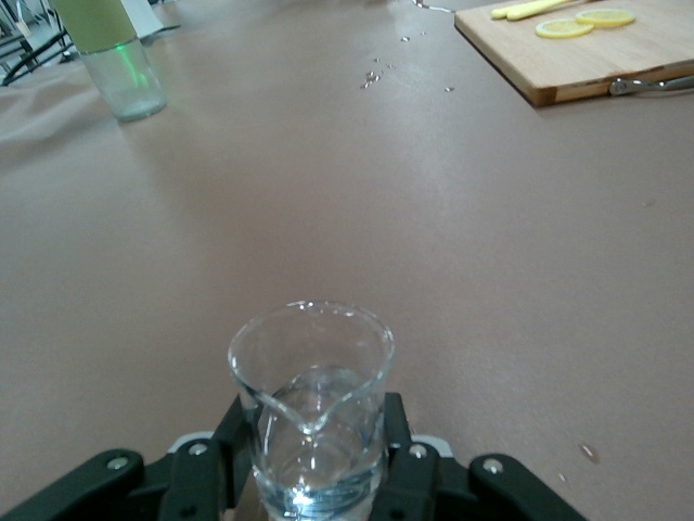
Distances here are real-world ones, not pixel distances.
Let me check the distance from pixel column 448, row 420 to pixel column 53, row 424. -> about 18.6 centimetres
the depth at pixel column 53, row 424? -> about 20.1 centimetres
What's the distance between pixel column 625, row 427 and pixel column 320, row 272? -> about 16.3 centimetres
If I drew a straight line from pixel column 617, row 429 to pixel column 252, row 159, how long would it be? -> about 34.0 centimetres
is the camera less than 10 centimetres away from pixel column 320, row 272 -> no
